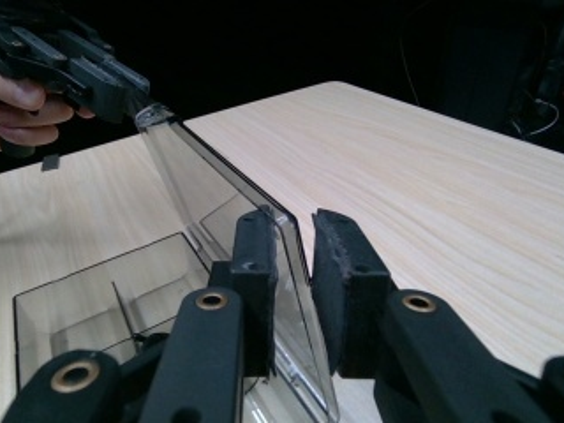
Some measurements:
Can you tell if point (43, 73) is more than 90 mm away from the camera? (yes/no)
yes

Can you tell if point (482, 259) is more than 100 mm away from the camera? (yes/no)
yes

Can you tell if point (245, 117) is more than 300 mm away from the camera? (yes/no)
yes

